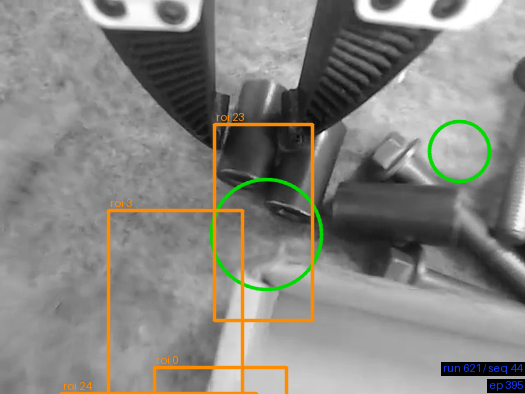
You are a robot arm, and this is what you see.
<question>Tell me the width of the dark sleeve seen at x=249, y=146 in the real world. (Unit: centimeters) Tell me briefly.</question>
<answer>Roughly 1.5 cm.</answer>
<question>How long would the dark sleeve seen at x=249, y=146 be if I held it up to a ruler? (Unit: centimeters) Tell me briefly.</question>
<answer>Approximately 3.6 cm.</answer>
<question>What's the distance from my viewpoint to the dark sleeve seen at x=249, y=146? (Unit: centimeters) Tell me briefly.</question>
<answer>The depth is 11.5 cm.</answer>
